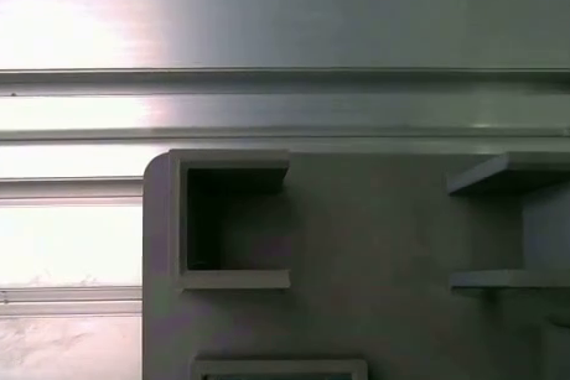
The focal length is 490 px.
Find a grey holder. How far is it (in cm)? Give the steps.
Position in the image: (569, 193)
Edge pixels: (533, 153), (537, 288)
Span in pixels = √((537 - 533)² + (288 - 153)²) = 135 px
Physical span ≈ 3.8 cm
Depth = focal length × physical span / span in pixels = 490 × 3.8 / 135 = 13.8 cm
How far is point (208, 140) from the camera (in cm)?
18.1
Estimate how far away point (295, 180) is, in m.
0.174
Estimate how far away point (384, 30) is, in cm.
18.3
